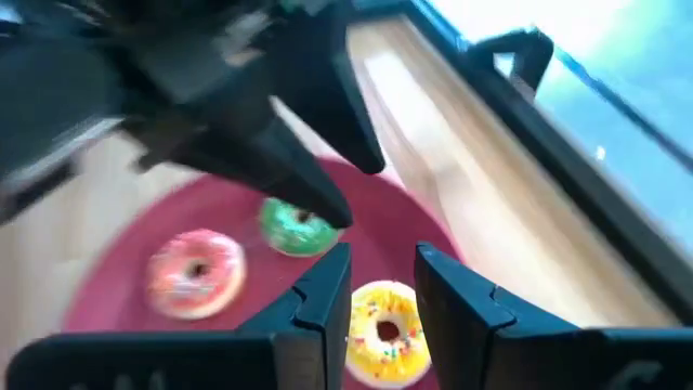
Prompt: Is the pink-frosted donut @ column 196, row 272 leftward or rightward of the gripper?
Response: Left

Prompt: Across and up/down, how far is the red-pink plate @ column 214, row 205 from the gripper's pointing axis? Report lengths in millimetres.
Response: Left 92 millimetres, down 23 millimetres

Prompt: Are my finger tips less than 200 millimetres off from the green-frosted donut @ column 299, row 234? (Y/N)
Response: Y

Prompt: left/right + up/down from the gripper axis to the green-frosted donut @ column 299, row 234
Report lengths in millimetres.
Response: Left 39 millimetres, down 31 millimetres

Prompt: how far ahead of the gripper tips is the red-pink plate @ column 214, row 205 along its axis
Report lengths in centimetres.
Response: 9.8 centimetres

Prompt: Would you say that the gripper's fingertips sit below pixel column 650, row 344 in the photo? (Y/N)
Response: N

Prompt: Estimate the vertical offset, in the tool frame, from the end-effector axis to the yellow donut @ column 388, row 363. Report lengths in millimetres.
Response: Down 68 millimetres

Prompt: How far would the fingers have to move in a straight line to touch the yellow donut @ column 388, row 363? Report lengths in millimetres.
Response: 72 millimetres

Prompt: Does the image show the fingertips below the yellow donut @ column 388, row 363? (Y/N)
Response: N

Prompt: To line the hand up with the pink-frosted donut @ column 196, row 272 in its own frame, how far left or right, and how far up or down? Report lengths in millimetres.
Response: Left 94 millimetres, down 48 millimetres

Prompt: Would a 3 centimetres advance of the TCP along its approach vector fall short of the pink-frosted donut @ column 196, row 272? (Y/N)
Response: Y

